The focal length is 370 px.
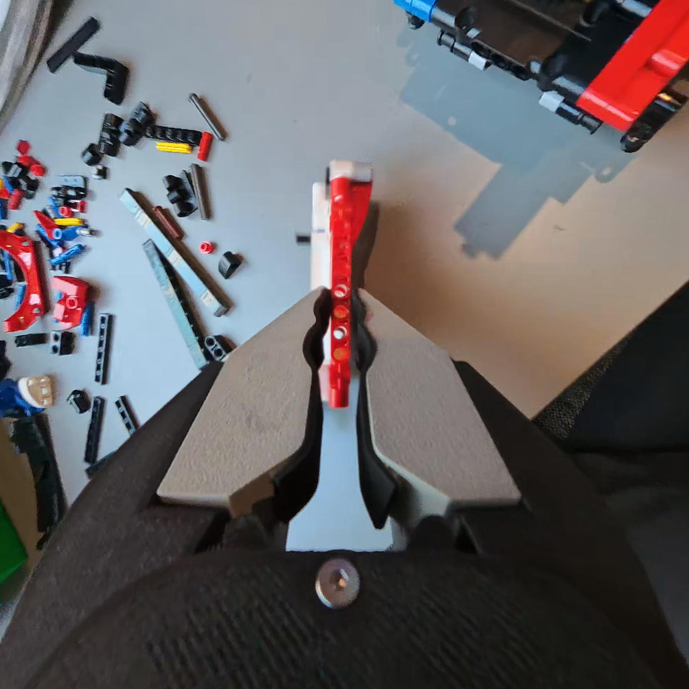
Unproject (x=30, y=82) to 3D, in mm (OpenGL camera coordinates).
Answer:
(-218, 183, -246)

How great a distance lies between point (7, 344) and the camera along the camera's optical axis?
10.98 inches

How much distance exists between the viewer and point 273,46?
0.606 ft

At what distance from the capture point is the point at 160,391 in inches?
9.18

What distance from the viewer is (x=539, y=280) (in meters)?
0.156

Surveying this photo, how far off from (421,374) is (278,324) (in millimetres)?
44

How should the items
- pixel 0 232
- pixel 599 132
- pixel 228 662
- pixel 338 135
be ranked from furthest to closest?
1. pixel 0 232
2. pixel 338 135
3. pixel 599 132
4. pixel 228 662

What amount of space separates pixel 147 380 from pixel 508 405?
0.224 meters

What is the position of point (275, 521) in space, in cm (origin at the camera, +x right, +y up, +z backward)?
(-1.3, -3.4, -7.4)

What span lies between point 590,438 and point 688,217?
0.972 ft

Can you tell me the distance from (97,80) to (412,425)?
0.293 m

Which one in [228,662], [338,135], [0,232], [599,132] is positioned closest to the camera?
[228,662]

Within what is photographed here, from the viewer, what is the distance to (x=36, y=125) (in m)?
0.248

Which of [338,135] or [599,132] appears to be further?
[338,135]

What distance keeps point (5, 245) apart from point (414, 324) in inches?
11.43

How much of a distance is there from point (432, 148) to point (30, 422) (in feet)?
1.059

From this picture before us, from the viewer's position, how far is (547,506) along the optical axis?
64 millimetres

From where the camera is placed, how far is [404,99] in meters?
0.166

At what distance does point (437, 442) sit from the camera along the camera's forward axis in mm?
75

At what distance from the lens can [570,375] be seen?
0.156 m

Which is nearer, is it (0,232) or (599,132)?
(599,132)

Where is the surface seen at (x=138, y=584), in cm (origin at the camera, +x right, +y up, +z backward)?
(-2.8, -3.3, -5.2)
